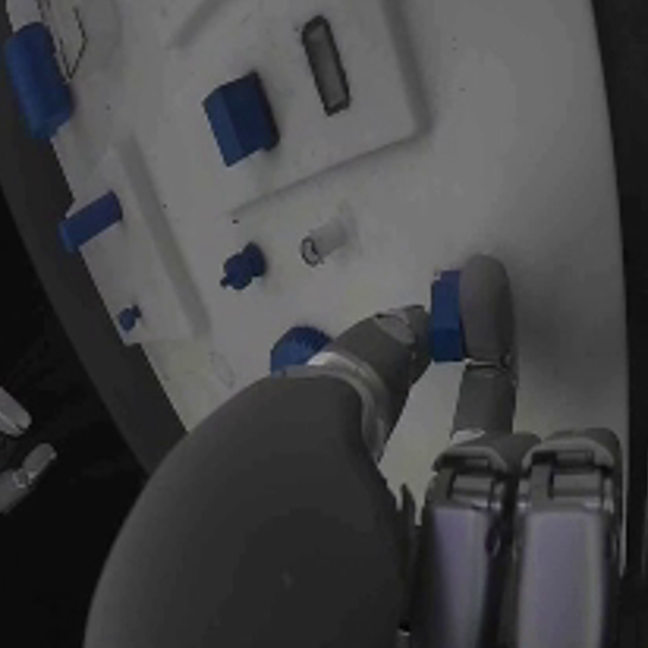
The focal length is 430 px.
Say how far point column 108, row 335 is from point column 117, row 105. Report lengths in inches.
11.0 in

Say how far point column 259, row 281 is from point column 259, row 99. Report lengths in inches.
3.5 in

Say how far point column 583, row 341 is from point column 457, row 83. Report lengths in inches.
2.9 in

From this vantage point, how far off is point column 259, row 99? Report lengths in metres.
0.151 m

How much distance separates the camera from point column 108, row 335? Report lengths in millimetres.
466 mm

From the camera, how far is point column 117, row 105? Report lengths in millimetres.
239 mm

